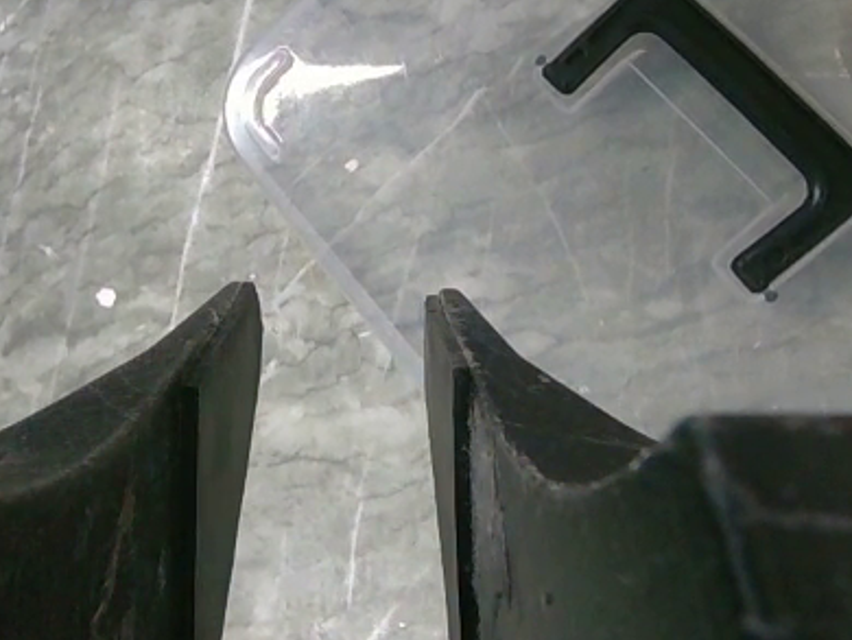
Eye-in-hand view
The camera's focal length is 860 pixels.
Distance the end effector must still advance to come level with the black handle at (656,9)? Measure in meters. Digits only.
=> 0.097
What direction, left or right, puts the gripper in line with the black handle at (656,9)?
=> right
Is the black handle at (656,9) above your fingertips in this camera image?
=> yes
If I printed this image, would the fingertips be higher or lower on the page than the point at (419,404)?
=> higher
